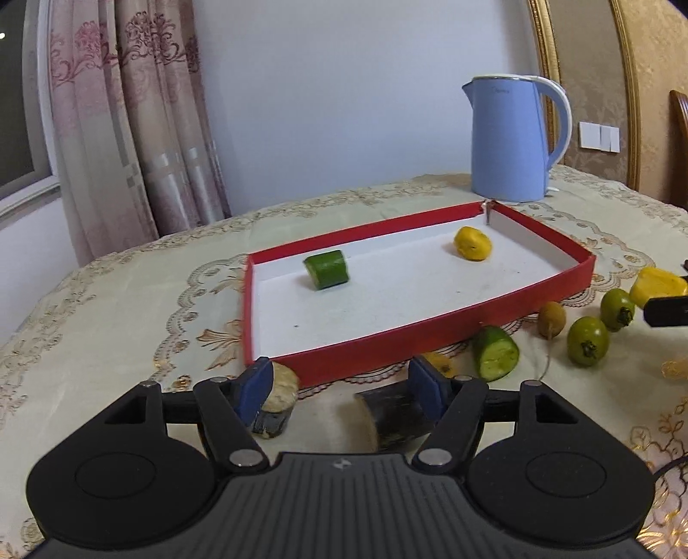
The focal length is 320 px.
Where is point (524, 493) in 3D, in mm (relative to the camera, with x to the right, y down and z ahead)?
(34, 39, 44)

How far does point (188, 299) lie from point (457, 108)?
1191 millimetres

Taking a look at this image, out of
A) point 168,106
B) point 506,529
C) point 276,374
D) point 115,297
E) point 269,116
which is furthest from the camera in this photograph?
point 269,116

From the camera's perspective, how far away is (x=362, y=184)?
4.072 feet

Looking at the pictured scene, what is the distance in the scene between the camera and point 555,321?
200mm

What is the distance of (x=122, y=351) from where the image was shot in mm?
273

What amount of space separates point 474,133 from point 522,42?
692mm

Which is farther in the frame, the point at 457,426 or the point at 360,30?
the point at 360,30

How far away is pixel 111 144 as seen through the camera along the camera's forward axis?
64.8 centimetres

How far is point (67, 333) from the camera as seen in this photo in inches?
12.47

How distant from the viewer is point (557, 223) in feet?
1.28

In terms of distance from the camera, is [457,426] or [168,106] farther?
[168,106]

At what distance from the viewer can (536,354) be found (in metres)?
0.20

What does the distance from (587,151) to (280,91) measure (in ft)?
3.75

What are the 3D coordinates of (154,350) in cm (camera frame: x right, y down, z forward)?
(-18.1, 6.2, 27.0)

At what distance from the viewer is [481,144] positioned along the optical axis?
49.7cm

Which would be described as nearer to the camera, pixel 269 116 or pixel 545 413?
pixel 545 413

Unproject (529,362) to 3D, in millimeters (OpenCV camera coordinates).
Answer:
(131, 53, 193)

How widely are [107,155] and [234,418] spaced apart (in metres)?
0.92

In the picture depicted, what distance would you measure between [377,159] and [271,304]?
1.04m

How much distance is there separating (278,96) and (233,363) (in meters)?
1.18

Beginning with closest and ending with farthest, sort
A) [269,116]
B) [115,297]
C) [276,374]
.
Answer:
[276,374] < [115,297] < [269,116]

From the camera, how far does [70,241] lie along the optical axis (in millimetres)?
715
